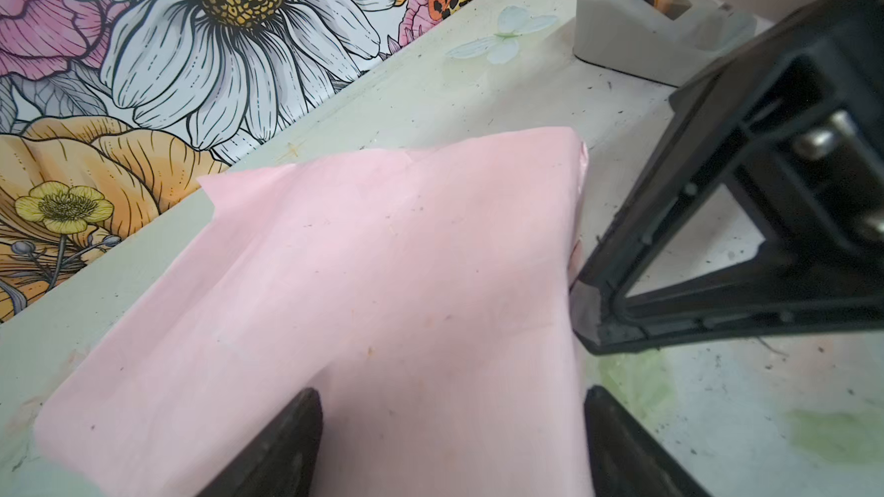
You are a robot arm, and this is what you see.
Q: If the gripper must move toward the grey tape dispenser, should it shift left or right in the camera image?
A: right
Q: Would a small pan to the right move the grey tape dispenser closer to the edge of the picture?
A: no
